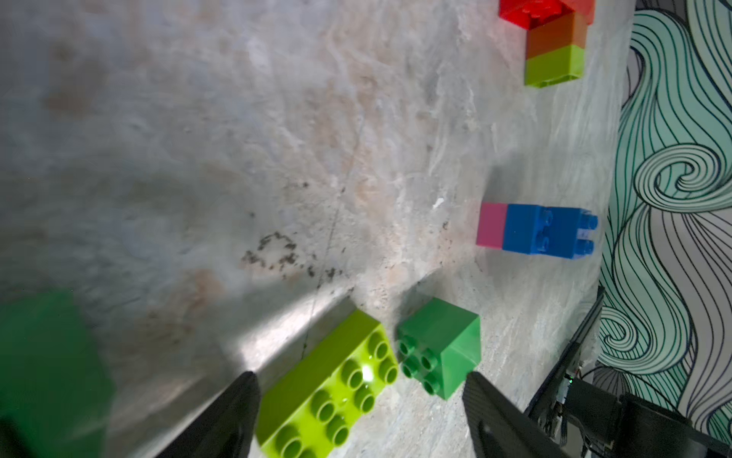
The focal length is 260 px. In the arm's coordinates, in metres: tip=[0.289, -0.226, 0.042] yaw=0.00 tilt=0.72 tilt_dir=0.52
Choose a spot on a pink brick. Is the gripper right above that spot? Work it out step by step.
Pink brick: pixel (492, 224)
Going straight down, the gripper lands at: (331, 351)
Gap right in the picture: about 0.142 m
Gap up in the picture: about 0.042 m
Picture right, in the arm's axes = (cos(yaw), sin(yaw)) = (cos(0.00), sin(0.00)) = (1.000, 0.000)
Picture up, in the arm's axes = (-sin(yaw), cos(yaw)) = (0.000, 1.000)
Move = gap right * picture right + gap up * picture up = 0.142 * (1.000, 0.000) + 0.042 * (0.000, 1.000) = (0.142, 0.042) m
Target = tip + move = (0.289, -0.226) + (0.142, 0.042) = (0.431, -0.184) m
Distance to move = sqrt(0.142^2 + 0.042^2) = 0.148 m
Lined up (within 0.02 m)? 0.148 >= 0.02, so no
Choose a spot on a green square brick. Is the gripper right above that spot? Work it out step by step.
Green square brick: pixel (555, 67)
Going straight down, the gripper lands at: (331, 351)
Gap right in the picture: about 0.198 m
Gap up in the picture: about 0.154 m
Picture right, in the arm's axes = (cos(yaw), sin(yaw)) = (cos(0.00), sin(0.00)) = (1.000, 0.000)
Picture up, in the arm's axes = (-sin(yaw), cos(yaw)) = (0.000, 1.000)
Move = gap right * picture right + gap up * picture up = 0.198 * (1.000, 0.000) + 0.154 * (0.000, 1.000) = (0.198, 0.154) m
Target = tip + move = (0.289, -0.226) + (0.198, 0.154) = (0.487, -0.072) m
Distance to move = sqrt(0.198^2 + 0.154^2) = 0.251 m
Lined up (within 0.02 m)? 0.251 >= 0.02, so no
